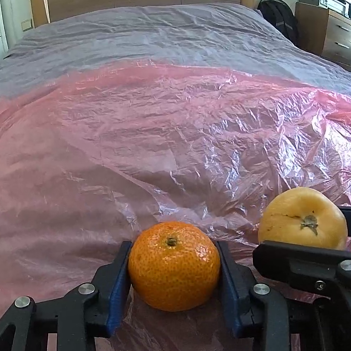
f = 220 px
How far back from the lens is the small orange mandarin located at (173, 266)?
approximately 8.5 centimeters
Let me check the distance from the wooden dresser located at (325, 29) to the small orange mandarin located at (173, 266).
approximately 189.2 centimeters
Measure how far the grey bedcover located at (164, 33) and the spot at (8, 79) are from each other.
approximately 52.9 centimeters
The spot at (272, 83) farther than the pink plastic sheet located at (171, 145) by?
approximately 10.0 centimeters
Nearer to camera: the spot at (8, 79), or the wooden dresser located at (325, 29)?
the spot at (8, 79)
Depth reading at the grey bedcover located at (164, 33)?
approximately 66.8 centimeters
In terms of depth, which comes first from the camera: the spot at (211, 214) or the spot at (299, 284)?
the spot at (299, 284)
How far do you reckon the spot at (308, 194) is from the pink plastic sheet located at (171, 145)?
approximately 11.3 centimeters
